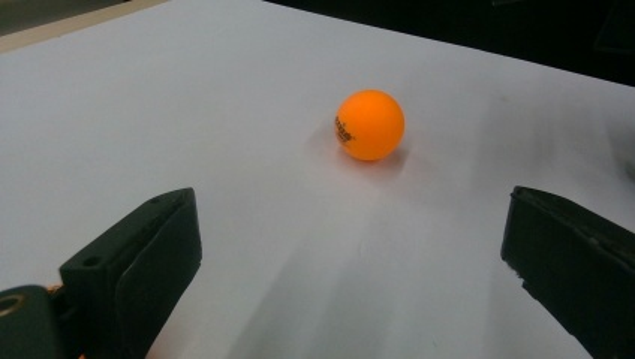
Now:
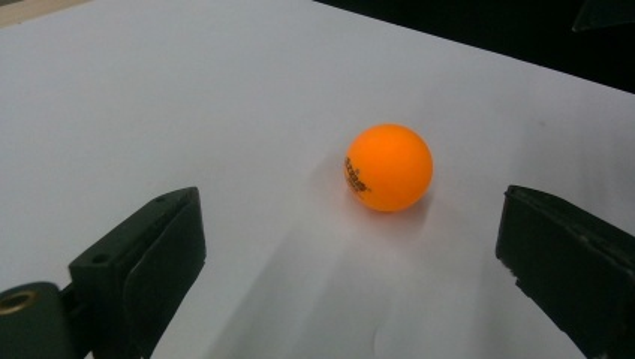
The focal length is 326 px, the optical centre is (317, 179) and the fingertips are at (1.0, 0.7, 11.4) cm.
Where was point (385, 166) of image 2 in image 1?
[365, 118]
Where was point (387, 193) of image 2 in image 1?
[368, 140]
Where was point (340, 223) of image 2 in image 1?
[333, 172]
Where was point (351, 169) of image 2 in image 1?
[339, 124]
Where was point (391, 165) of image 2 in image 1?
[370, 117]
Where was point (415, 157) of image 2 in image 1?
[391, 112]
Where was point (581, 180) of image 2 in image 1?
[535, 138]
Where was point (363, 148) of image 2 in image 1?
[348, 107]
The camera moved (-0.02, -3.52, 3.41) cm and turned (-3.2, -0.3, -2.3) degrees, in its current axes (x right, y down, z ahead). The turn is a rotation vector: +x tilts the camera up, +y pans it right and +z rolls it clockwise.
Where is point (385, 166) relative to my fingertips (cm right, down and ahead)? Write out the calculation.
Match in image 1: (365, 118)
Lens distortion: small
Without the rotation = (365, 118) rotated by (3.2, 0.3, 2.3) degrees = (370, 101)
Disparity in y = 101 - 166 = -65 px
Pixels from centre = 101 - 179 = -78 px
Depth = (focal length × move down - pixels from centre × move ahead) / disparity = (326 × (-3.52) - (-78) × 3.41) / (-65) = (-1147.52 - (-265.98)) / (-65) = -881.54 / (-65) = 13.6 cm
Right of the camera = (x - centre x) × depth / focal length = (385 - 317) × 13.6 / 326 = 2.8 cm
Down from the camera = (y - centre y) × depth / focal length = (166 - 179) × 13.6 / 326 = -0.5 cm
From the fingertips = (right, down, depth) - fingertips = (2.8, -0.5, 13.6) - (1.0, 0.7, 11.4) = (1.8, -1.2, 2.2) cm
Is that point where the fingertips would close? no
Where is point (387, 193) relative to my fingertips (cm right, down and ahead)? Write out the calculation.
Match in image 1: (368, 140)
Lens distortion: small
Without the rotation = (368, 140) rotated by (3.2, 0.3, 2.3) degrees = (372, 123)
Disparity in y = 123 - 193 = -70 px
Pixels from centre = 123 - 179 = -56 px
Depth = (focal length × move down - pixels from centre × move ahead) / disparity = (326 × (-3.52) - (-56) × 3.41) / (-70) = (-1147.52 - (-190.96)) / (-70) = -956.56 / (-70) = 13.7 cm
Right of the camera = (x - centre x) × depth / focal length = (387 - 317) × 13.7 / 326 = 2.9 cm
Down from the camera = (y - centre y) × depth / focal length = (193 - 179) × 13.7 / 326 = 0.6 cm
From the fingertips = (right, down, depth) - fingertips = (2.9, 0.6, 13.7) - (1.0, 0.7, 11.4) = (1.9, -0.1, 2.3) cm
Is that point where the fingertips would close? no
